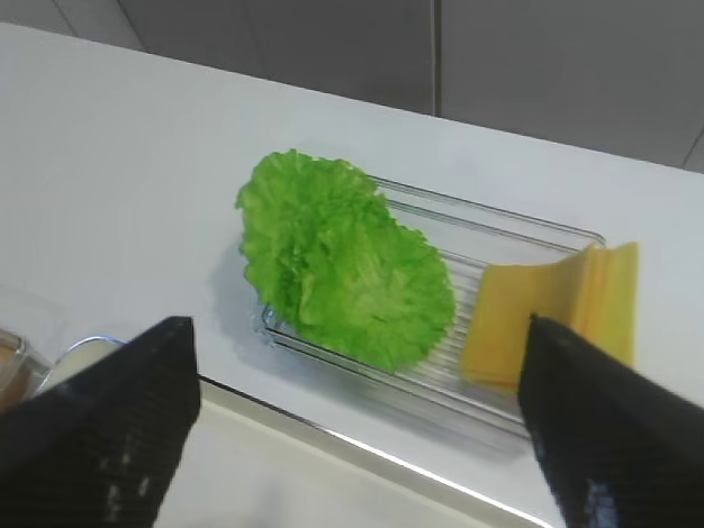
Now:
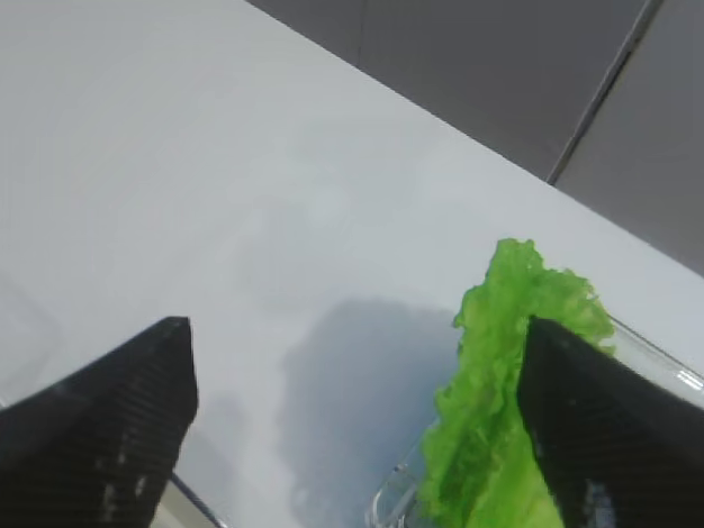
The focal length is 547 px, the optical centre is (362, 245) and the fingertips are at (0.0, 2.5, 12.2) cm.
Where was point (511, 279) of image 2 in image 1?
[280, 174]
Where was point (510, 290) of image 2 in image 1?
[280, 181]
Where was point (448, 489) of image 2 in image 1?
[285, 298]
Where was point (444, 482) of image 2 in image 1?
[281, 295]
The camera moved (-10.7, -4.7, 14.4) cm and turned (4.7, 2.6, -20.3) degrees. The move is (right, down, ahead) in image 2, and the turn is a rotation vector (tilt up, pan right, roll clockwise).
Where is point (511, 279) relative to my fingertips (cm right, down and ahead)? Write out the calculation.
Same point in image 1: (280, 174)
Lens distortion: small
Without the rotation = (280, 174) rotated by (-4.7, -2.6, 20.3) degrees = (278, 190)
Disparity in x = 278 - 511 = -233 px
Pixels from centre = 278 - 362 = -84 px
Depth = (focal length * move right - pixels from centre * move ahead) / disparity = (547 * (-10.7) - (-84) * 14.4) / (-233) = (-5852.9 - (-1209.6)) / (-233) = -4643.3 / (-233) = 19.9 cm
Right of the camera = (x - centre x) * depth / focal length = (511 - 362) * 19.9 / 547 = 5.4 cm
Down from the camera = (y - centre y) * depth / focal length = (279 - 245) * 19.9 / 547 = 1.2 cm
Offset = (right, down, depth) - fingertips = (5.4, 1.2, 19.9) - (0.0, 2.5, 12.2) = (5.4, -1.3, 7.7) cm
Would closing now pinch that exact spot? no
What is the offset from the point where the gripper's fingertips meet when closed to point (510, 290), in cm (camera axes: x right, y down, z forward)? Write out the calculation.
Same point in image 1: (280, 181)
Lens distortion: small
Without the rotation = (280, 181) rotated by (-4.7, -2.6, 20.3) degrees = (275, 196)
Disparity in x = 275 - 510 = -235 px
Pixels from centre = 275 - 362 = -87 px
Depth = (focal length * move right - pixels from centre * move ahead) / disparity = (547 * (-10.7) - (-87) * 14.4) / (-235) = (-5852.9 - (-1252.8)) / (-235) = -4600.1 / (-235) = 19.6 cm
Right of the camera = (x - centre x) * depth / focal length = (510 - 362) * 19.6 / 547 = 5.3 cm
Down from the camera = (y - centre y) * depth / focal length = (290 - 245) * 19.6 / 547 = 1.6 cm
Offset = (right, down, depth) - fingertips = (5.3, 1.6, 19.6) - (0.0, 2.5, 12.2) = (5.3, -0.9, 7.4) cm
Would closing now pinch that exact spot? no
